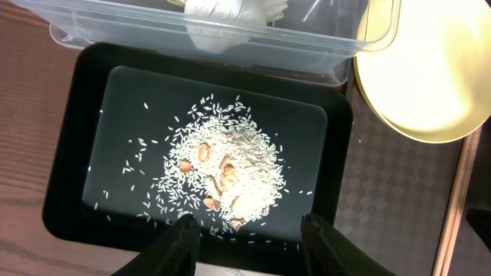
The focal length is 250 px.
(1) The black tray at (125,77): how far in front of the fingers, along the direction the hand points?
A: 20.0cm B: 12.6cm
Solution: A
(2) In this image, is the yellow plate at (423,79) less than 20cm from the tips of the fingers?
A: No B: Yes
Solution: A
(3) is the gripper right of the black tray at (125,77)
A: Yes B: No
Solution: A
